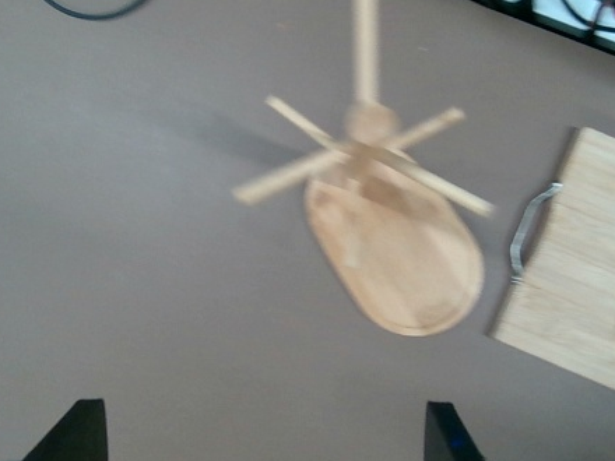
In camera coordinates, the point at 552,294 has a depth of 56 centimetres.
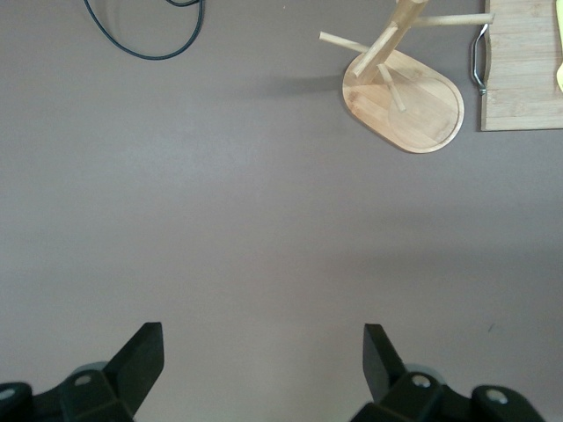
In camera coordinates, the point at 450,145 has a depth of 60 centimetres.
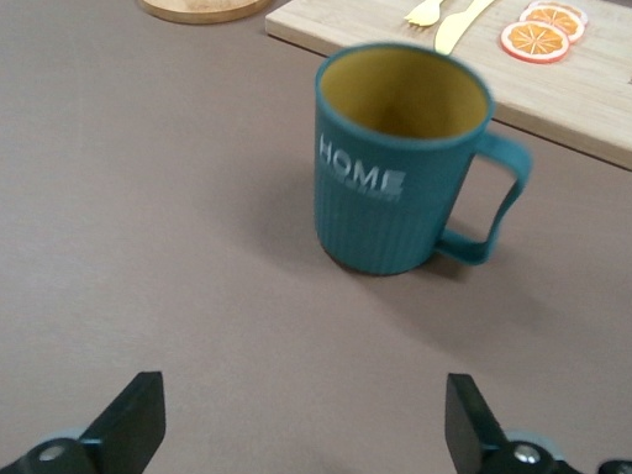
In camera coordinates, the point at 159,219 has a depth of 29 centimetres.
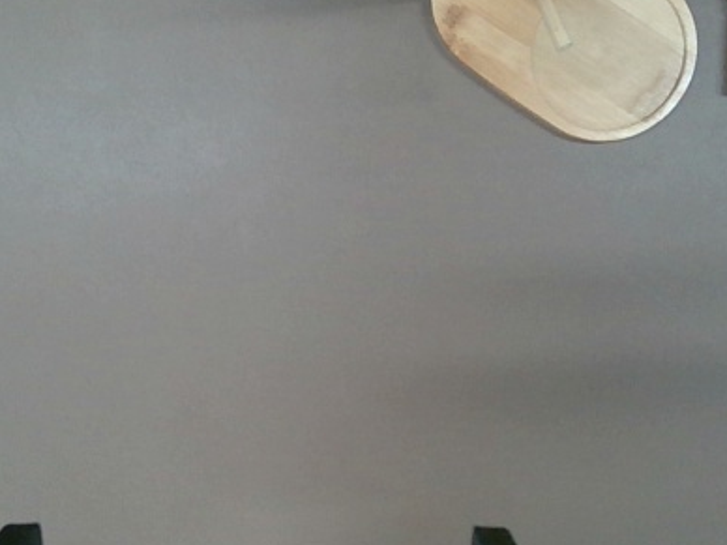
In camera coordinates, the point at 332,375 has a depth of 63 centimetres.
